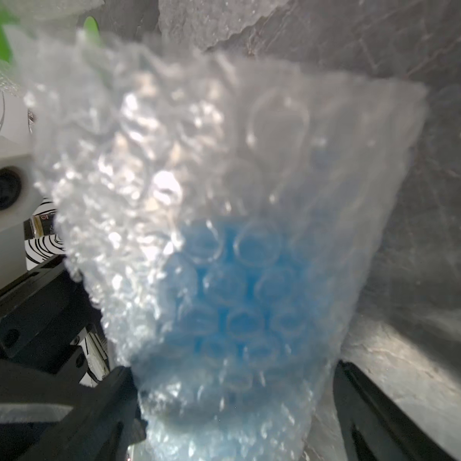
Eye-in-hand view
### depth from camera for the bubble wrap @ column 199, row 23
(Unit: cm)
15.5 cm

### Test item: indicate whether the bubble wrap @ column 199, row 23 is located left or right of the gripper.
left

